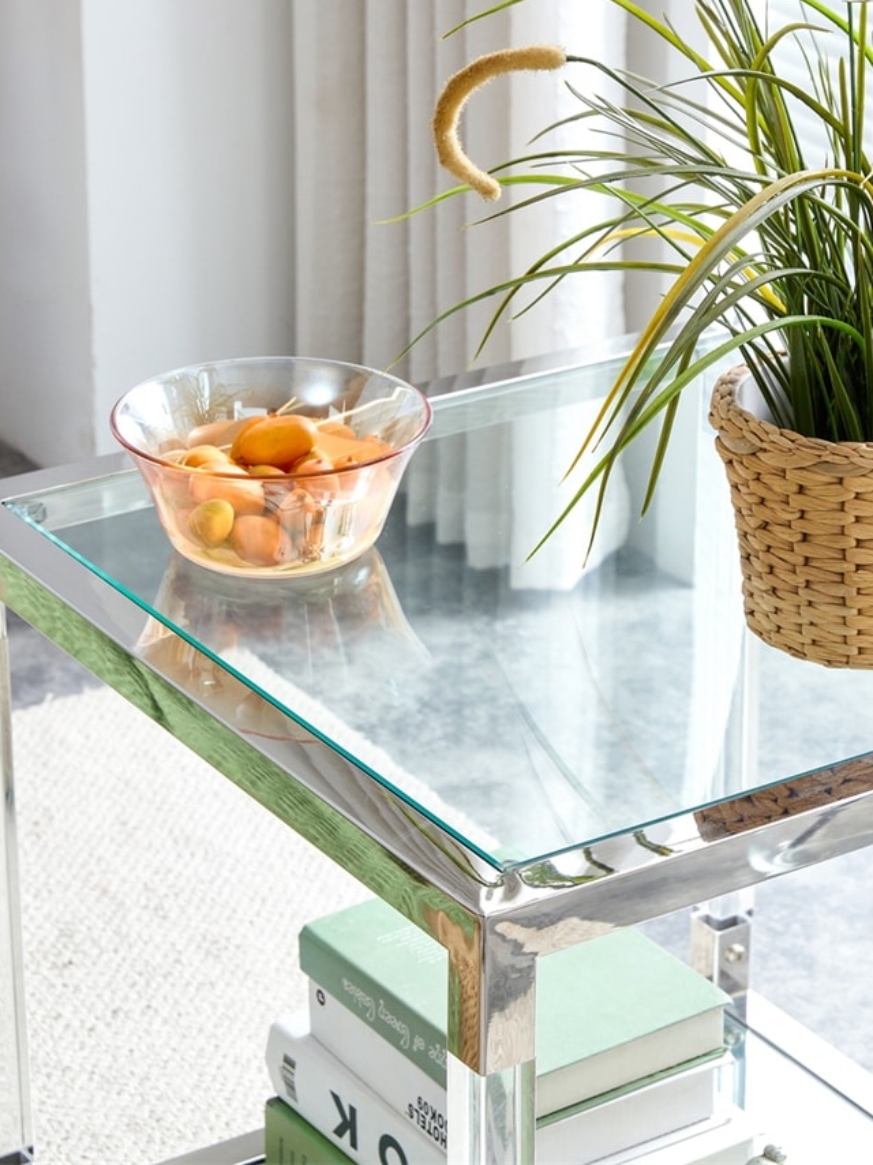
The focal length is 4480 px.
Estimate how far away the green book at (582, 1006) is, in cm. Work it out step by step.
Opposite edges: (302, 971), (725, 1025)
Actual size ≈ 25.6 cm
Size in pixels = √((725 − 302)² + (1025 − 971)²) = 426 px
Depth = focal length × actual size / size in pixels = 4480 × 25.6 / 426 = 269.2 cm
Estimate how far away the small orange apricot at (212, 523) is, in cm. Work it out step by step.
Opposite edges: (212, 499), (212, 547)
Actual size ≈ 2.8 cm
Size in pixels = 547 − 499 = 48 px
Depth = focal length × actual size / size in pixels = 4480 × 2.8 / 48 = 261.3 cm
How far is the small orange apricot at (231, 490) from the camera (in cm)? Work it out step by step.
Opposite edges: (189, 490), (265, 496)
Actual size ≈ 4.3 cm
Size in pixels = √((265 − 189)² + (496 − 490)²) = 76 px
Depth = focal length × actual size / size in pixels = 4480 × 4.3 / 76 = 253.5 cm
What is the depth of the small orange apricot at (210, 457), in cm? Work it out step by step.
Opposite edges: (180, 462), (240, 469)
Actual size ≈ 3.4 cm
Size in pixels = √((240 − 180)² + (469 − 462)²) = 60 px
Depth = focal length × actual size / size in pixels = 4480 × 3.4 / 60 = 253.9 cm
